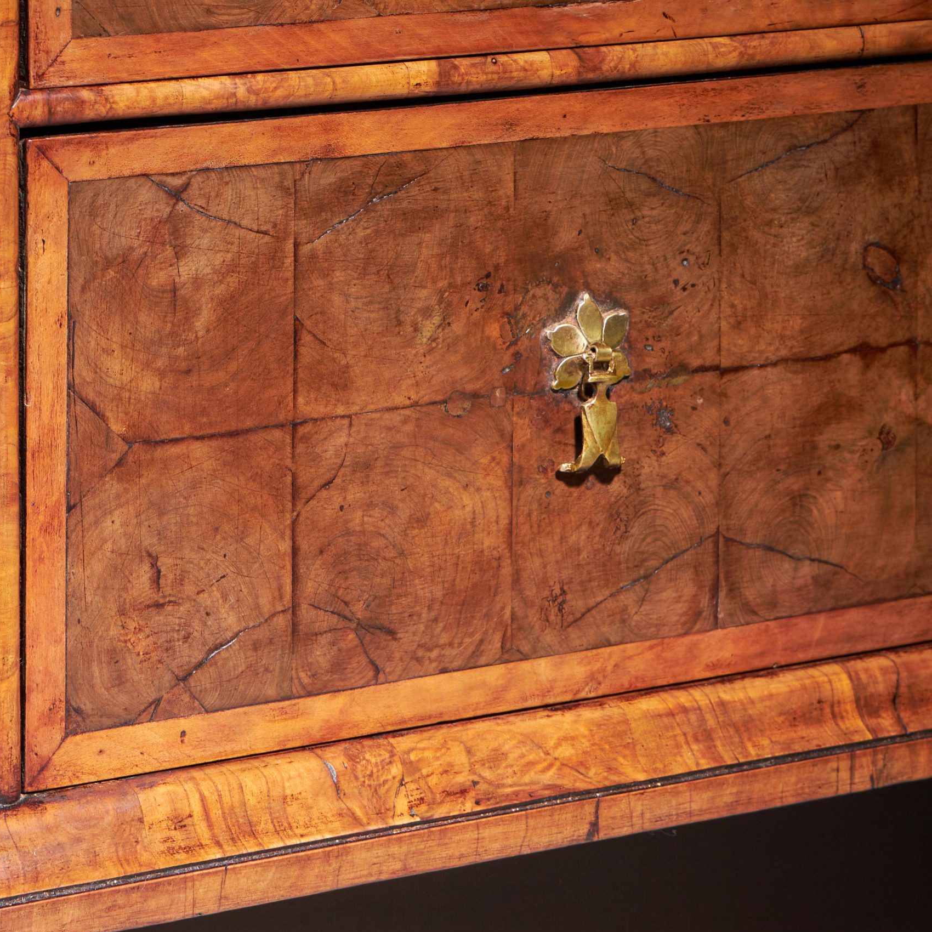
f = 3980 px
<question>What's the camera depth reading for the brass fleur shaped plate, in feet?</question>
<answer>4.3</answer>
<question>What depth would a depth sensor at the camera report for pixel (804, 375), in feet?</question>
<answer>4.5</answer>
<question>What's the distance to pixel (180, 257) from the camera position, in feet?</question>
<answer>4.1</answer>
